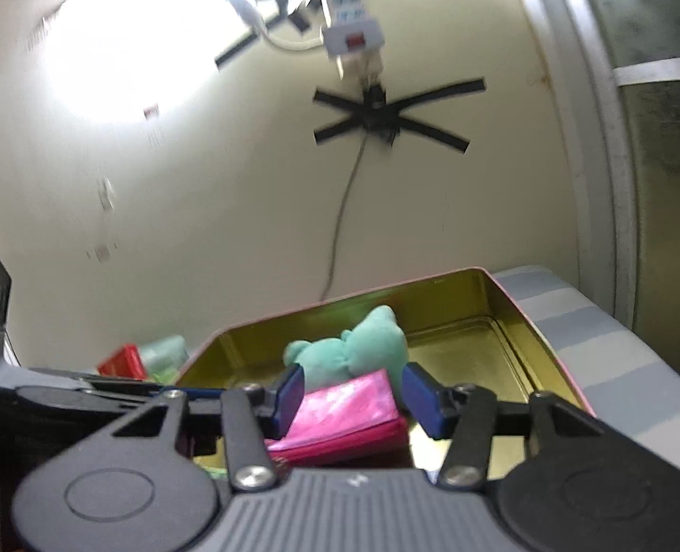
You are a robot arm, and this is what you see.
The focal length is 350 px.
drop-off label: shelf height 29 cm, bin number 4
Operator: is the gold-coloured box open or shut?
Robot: open at the top
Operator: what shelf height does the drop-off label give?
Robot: the label gives a shelf height of 29 cm.
Operator: How far is the point at x=344, y=414 from where the picture was taken? Tell me briefly.
Robot: 8.7 inches from the camera.
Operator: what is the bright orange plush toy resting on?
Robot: the plush toy is actually mint green, not orange, and it's in the box with a shiny pink item.
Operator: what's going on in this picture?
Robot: a dark gripper is in front of an open gold-coloured box holding a mint green plush toy and a shiny pink item, with a pale wall behind it.
Operator: how far between pixel x=350, y=352 and the point at x=344, y=414
Tell me briefly.
Robot: Just about 2.5 inches.
